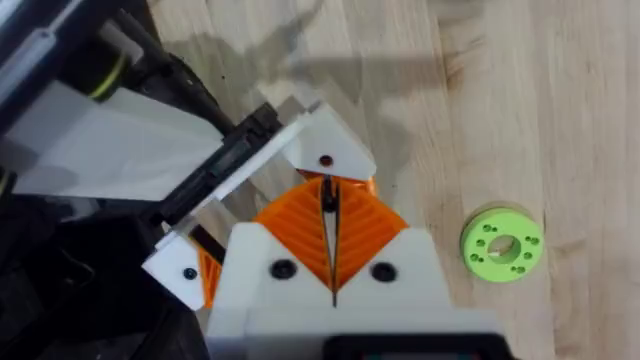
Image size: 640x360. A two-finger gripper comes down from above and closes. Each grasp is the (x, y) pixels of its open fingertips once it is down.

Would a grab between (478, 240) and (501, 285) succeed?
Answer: No

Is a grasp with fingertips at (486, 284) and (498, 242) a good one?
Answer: Yes

